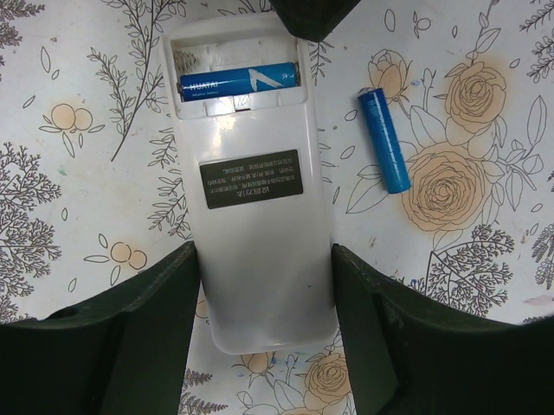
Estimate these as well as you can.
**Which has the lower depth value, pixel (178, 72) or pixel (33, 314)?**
pixel (178, 72)

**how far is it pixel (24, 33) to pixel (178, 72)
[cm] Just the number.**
6.3

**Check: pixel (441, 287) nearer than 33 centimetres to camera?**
yes

